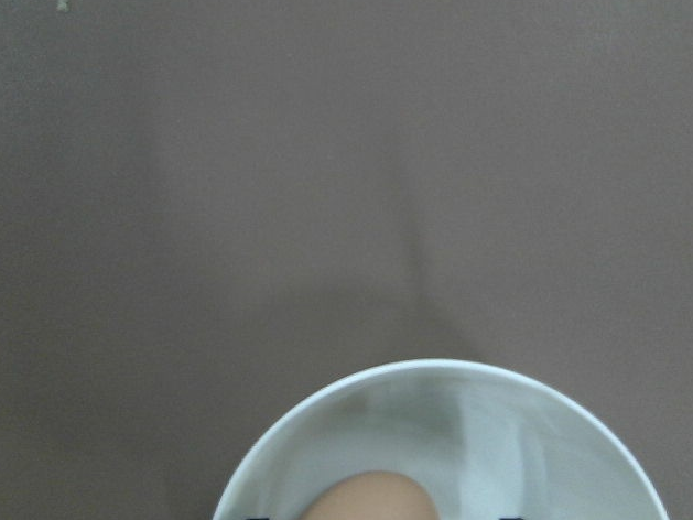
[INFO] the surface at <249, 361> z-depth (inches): 7.0
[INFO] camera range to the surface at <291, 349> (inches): 7.0
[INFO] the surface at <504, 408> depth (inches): 6.1
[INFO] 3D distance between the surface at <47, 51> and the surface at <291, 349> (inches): 5.6
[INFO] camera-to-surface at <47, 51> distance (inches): 7.4
